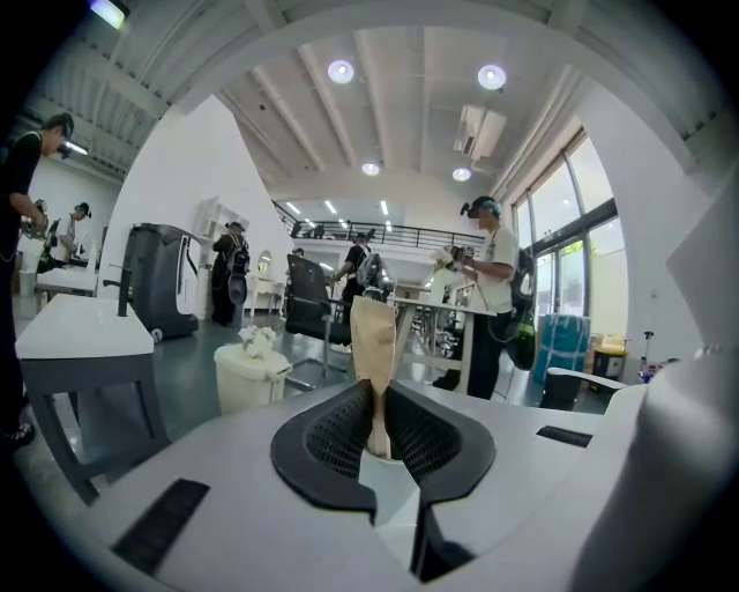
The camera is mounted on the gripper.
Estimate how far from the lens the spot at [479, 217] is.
3.5 ft
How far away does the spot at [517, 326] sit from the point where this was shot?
3.0 ft
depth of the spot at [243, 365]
1.6 ft
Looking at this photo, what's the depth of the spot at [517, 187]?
10.9 ft
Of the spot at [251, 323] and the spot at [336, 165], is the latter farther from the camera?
Yes
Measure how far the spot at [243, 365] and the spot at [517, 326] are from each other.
4.7 ft
